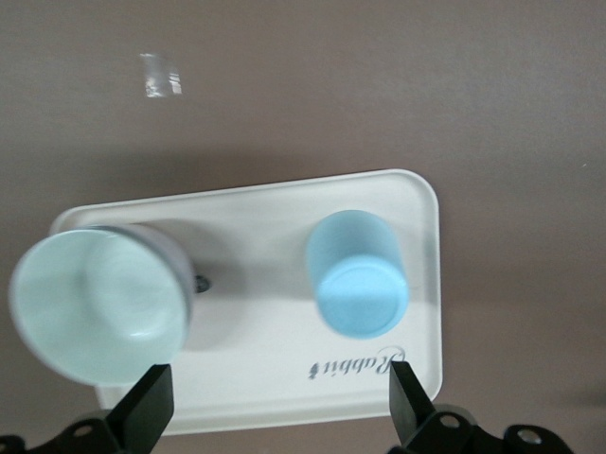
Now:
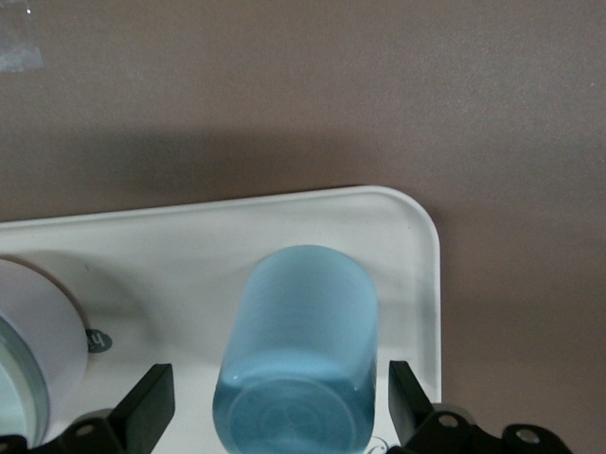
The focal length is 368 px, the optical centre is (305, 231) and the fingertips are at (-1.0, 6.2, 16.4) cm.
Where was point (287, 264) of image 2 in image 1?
[340, 219]
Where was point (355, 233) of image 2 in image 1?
[382, 200]
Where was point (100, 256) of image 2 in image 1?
[209, 221]
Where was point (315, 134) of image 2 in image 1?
[356, 137]
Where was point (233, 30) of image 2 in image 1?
[307, 71]
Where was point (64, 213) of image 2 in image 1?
[184, 191]
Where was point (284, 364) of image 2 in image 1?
[358, 261]
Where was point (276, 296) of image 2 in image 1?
[340, 235]
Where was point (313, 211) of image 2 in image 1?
[354, 186]
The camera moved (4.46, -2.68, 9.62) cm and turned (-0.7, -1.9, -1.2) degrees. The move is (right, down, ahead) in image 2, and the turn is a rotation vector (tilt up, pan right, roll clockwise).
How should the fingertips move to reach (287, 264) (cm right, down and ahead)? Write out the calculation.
Same point in image 1: (340, 219)
Lens distortion: small
Corrected for the turn = (340, 219) rotated by (0.7, 1.9, 1.2) degrees = (353, 215)
Parallax in x = 353 - 287 = 66 px
Pixels from centre = 353 - 305 = 48 px
Depth = (focal length × move right - pixels from centre × move ahead) / parallax = (368 × 4.46 - 48 × 9.62) / 66 = (1641.28 - 461.76) / 66 = 1179.52 / 66 = 17.9 cm
Right of the camera = (x - centre x) × depth / focal length = (287 - 305) × 17.9 / 368 = -0.9 cm
Down from the camera = (y - centre y) × depth / focal length = (264 - 231) × 17.9 / 368 = 1.6 cm
From the fingertips = (right, down, depth) - fingertips = (-0.9, 1.6, 17.9) - (-1.0, 6.2, 16.4) = (0.1, -4.6, 1.5) cm
If I closed now, would that point be between the fingertips? no
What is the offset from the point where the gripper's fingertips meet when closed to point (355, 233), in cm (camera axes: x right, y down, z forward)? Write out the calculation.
Same point in image 1: (382, 200)
Lens distortion: small
Corrected for the turn = (382, 200) rotated by (0.7, 1.9, 1.2) degrees = (396, 197)
Parallax in x = 396 - 355 = 41 px
Pixels from centre = 396 - 305 = 91 px
Depth = (focal length × move right - pixels from centre × move ahead) / parallax = (368 × 4.46 - 91 × 9.62) / 41 = (1641.28 - 875.42) / 41 = 765.86 / 41 = 18.7 cm
Right of the camera = (x - centre x) × depth / focal length = (355 - 305) × 18.7 / 368 = 2.5 cm
Down from the camera = (y - centre y) × depth / focal length = (233 - 231) × 18.7 / 368 = 0.1 cm
From the fingertips = (right, down, depth) - fingertips = (2.5, 0.1, 18.7) - (-1.0, 6.2, 16.4) = (3.5, -6.1, 2.3) cm
If I closed now, would that point be between the fingertips? no
